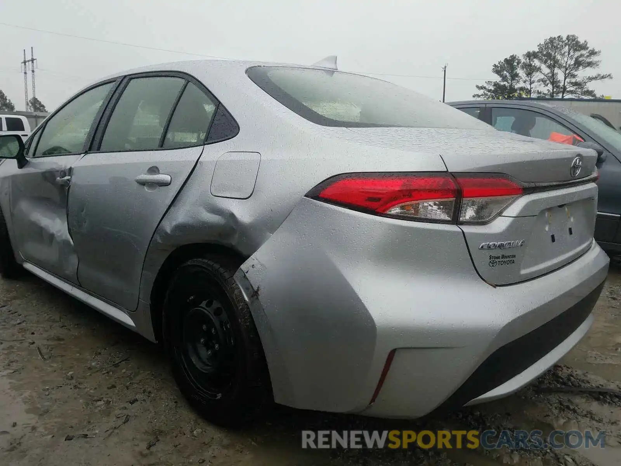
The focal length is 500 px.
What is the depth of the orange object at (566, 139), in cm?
422.7
